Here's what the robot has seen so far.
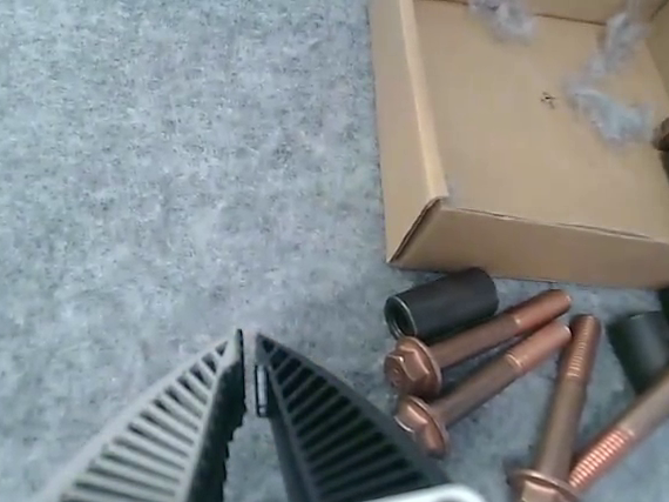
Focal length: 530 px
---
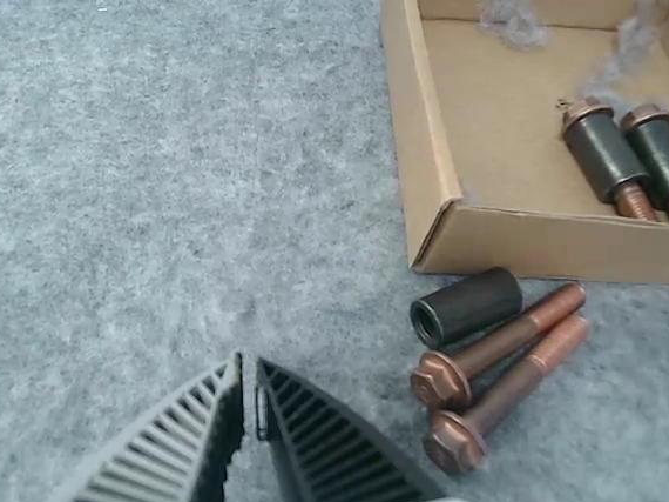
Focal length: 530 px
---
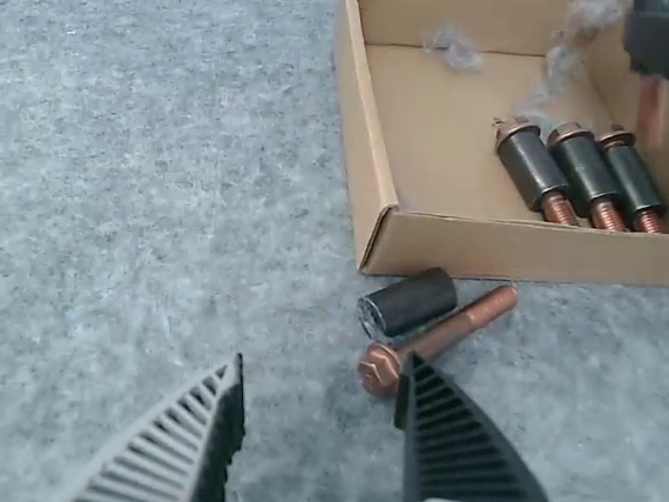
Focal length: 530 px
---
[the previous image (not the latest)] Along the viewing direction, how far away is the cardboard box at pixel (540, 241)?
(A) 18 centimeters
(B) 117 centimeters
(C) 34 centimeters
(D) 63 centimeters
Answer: A
